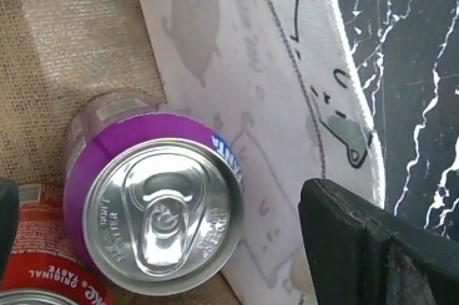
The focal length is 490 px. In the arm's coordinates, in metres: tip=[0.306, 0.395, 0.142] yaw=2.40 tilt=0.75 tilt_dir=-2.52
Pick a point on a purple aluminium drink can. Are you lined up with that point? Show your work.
Purple aluminium drink can: pixel (154, 199)
Going straight down, the gripper lands at: (155, 180)
Offset right in the picture ≈ -0.001 m
Offset up in the picture ≈ -0.006 m
Picture right, in the arm's axes = (cos(yaw), sin(yaw)) = (cos(2.40), sin(2.40)) = (-0.737, 0.675)
Picture up, in the arm's axes = (-sin(yaw), cos(yaw)) = (-0.675, -0.737)
Move = offset right · picture right + offset up · picture up = -0.001 · (-0.737, 0.675) + (-0.006) · (-0.675, -0.737) = (0.005, 0.004) m
New position = tip + move = (0.306, 0.395) + (0.005, 0.004) = (0.311, 0.399) m
Distance to move = √(0.005² + 0.004²) = 0.006 m
Lined up (within 0.02 m)? 0.006 < 0.02, so yes
